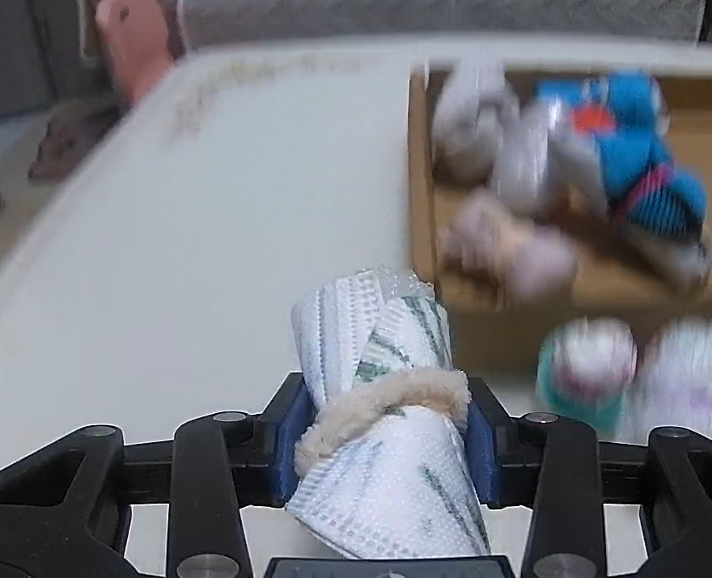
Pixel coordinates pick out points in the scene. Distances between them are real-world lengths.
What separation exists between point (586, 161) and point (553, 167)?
31 millimetres

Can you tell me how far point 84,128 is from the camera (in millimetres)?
1672

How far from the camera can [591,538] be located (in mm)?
65

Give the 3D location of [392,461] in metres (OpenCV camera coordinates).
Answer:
(0.007, 0.034, 0.118)

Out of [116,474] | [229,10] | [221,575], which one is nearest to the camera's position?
[221,575]

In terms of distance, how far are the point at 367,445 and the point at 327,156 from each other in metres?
0.322

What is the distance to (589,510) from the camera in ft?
0.239

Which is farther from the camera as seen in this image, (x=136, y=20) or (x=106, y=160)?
(x=136, y=20)

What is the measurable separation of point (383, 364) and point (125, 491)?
0.067 metres

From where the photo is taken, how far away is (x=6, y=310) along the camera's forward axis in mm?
326

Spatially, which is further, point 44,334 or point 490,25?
point 490,25

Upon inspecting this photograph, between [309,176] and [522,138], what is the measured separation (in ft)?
0.476

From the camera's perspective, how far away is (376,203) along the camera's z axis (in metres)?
0.368

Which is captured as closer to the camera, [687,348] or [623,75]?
[687,348]

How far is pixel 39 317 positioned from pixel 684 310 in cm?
33.1

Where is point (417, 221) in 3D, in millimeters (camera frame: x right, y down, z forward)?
(26, -29, 262)

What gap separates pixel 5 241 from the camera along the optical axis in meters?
1.282

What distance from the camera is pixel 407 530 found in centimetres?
10.7

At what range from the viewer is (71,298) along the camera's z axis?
0.328 meters

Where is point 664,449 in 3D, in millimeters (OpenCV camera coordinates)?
(51, 28, 90)

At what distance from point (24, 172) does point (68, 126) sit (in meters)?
0.269

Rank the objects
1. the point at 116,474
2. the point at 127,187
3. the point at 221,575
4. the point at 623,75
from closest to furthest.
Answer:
1. the point at 221,575
2. the point at 116,474
3. the point at 623,75
4. the point at 127,187

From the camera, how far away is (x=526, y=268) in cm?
26.6
